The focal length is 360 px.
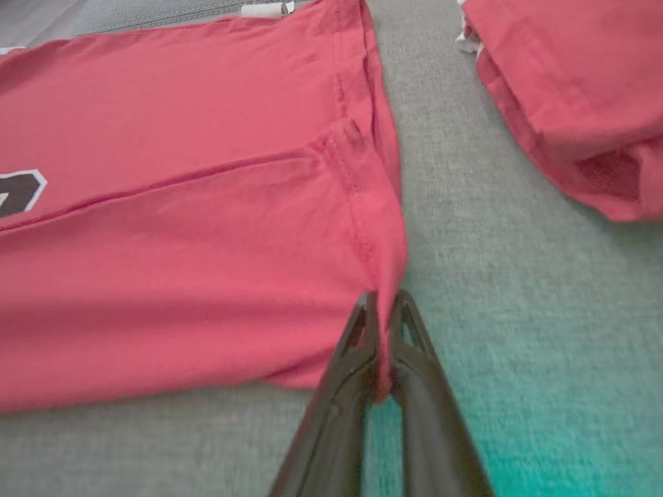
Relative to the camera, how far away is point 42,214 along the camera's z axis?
0.148 meters

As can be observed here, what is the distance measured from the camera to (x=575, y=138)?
0.328ft

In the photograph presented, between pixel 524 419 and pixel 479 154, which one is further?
pixel 479 154

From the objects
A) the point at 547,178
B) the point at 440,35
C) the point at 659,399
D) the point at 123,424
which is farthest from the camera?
the point at 440,35

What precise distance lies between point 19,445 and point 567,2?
23.2 cm

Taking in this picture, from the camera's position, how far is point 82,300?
0.120 metres

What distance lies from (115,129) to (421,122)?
0.140 metres

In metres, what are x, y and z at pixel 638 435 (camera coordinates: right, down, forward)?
(0.074, 0.045, 0.073)

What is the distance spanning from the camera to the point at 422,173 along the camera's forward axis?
5.29 inches

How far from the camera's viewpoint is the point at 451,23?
211 millimetres

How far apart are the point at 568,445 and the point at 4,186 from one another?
0.230 m

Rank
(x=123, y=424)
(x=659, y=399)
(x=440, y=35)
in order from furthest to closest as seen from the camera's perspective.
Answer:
(x=440, y=35), (x=123, y=424), (x=659, y=399)

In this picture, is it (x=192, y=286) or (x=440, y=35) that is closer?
(x=192, y=286)

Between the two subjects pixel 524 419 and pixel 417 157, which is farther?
pixel 417 157

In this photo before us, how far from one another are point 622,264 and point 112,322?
0.158 meters

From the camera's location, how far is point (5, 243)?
145mm

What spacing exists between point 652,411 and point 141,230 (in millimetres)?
164

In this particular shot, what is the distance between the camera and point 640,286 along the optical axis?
94 mm

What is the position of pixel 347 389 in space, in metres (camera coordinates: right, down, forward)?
(0.003, 0.028, 0.071)

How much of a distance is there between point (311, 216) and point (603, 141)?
0.092m

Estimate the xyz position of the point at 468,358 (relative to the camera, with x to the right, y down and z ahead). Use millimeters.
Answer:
(37, 30, 93)

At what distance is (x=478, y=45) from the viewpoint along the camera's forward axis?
0.176 m

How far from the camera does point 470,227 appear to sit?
116 mm
